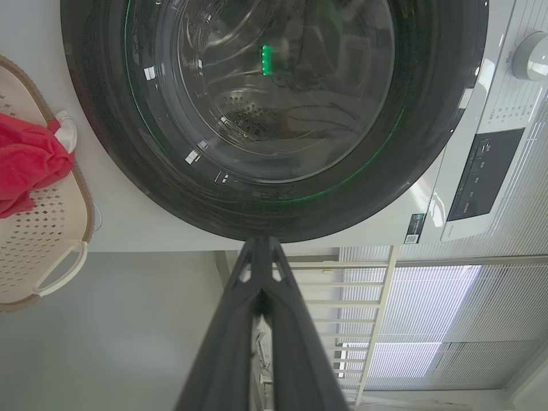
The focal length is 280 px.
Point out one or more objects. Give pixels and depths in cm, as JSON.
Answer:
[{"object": "door", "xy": [427, 131], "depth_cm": 34.2}]

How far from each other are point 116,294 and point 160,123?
57.8cm

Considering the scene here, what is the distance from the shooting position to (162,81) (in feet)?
1.223

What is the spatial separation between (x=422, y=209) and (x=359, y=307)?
1800mm

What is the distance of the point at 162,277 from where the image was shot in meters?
0.997

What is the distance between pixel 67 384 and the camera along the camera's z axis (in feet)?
1.788

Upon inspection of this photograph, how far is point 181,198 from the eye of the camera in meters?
0.410

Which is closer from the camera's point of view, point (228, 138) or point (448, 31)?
point (448, 31)

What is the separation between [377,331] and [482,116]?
2178 millimetres

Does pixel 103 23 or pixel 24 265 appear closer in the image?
pixel 103 23

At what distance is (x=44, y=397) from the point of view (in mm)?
485

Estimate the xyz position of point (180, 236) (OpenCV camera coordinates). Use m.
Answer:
(-0.171, 0.058, 0.508)

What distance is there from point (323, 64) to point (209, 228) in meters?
0.293

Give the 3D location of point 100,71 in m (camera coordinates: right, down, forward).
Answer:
(-0.208, -0.161, 0.317)

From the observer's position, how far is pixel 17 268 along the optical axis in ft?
1.230

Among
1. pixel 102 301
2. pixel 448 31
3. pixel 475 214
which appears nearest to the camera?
pixel 448 31

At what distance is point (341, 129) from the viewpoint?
402 millimetres

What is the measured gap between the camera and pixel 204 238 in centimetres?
50.9
